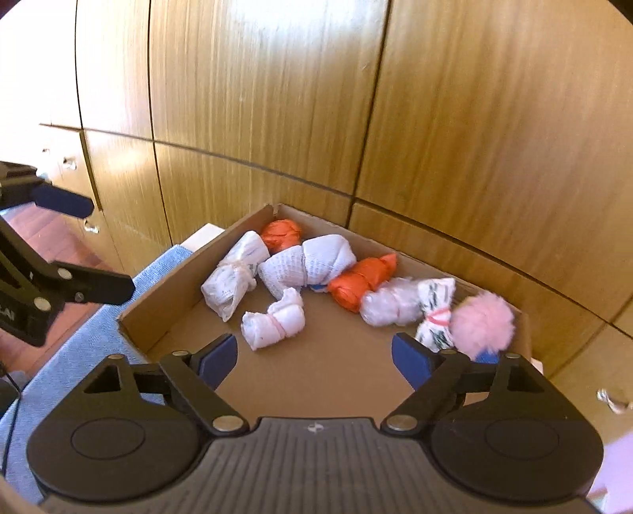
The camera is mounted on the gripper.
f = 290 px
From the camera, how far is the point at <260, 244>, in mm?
roughly 267 mm
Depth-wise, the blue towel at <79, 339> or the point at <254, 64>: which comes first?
the blue towel at <79, 339>
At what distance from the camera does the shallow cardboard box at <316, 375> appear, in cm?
roughly 20.0 cm
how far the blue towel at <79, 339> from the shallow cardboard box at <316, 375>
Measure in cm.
roughly 21.9 cm
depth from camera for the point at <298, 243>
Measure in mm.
roughly 296 mm
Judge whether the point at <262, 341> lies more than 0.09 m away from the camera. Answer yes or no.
yes
